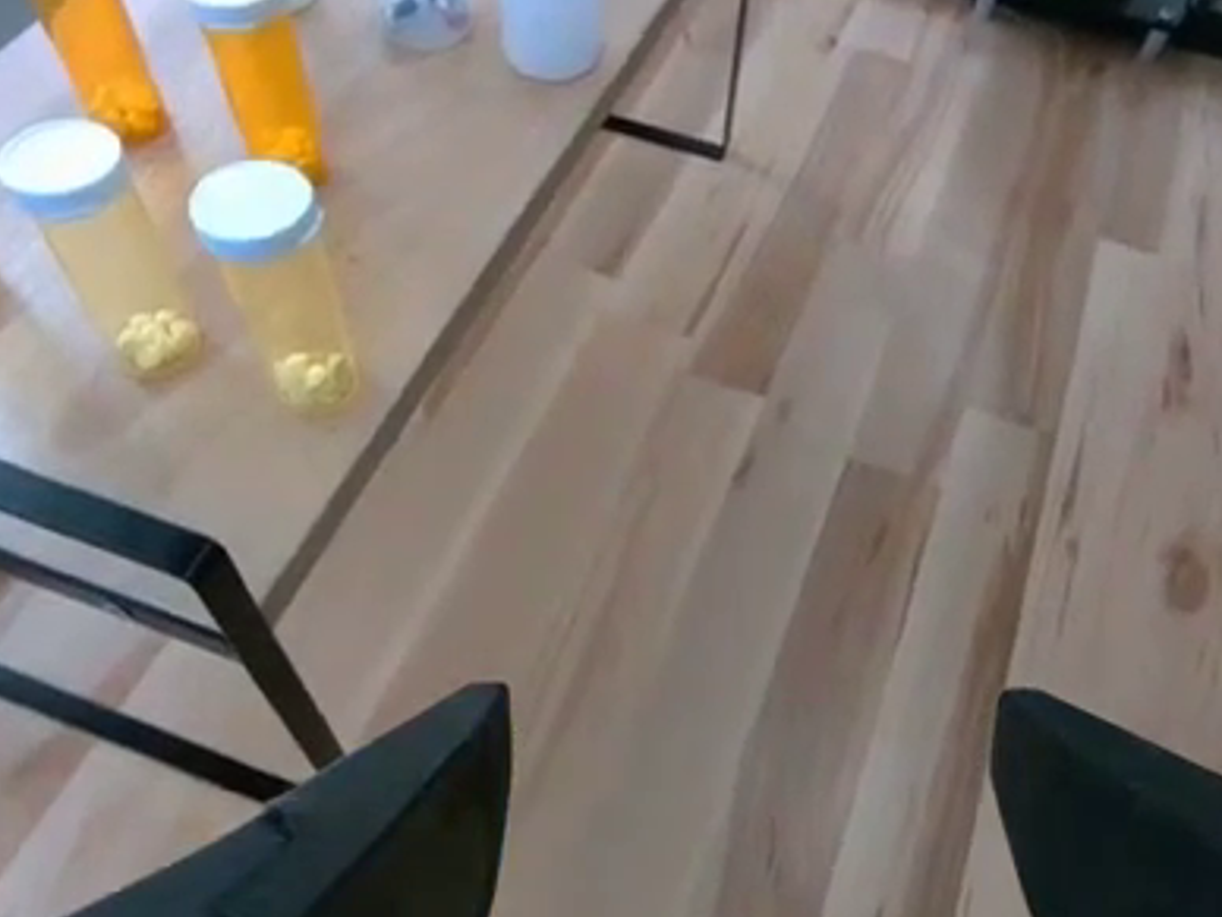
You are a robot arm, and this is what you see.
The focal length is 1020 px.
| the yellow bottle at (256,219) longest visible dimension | 6.4 cm |
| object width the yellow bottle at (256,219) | 2.3 cm |
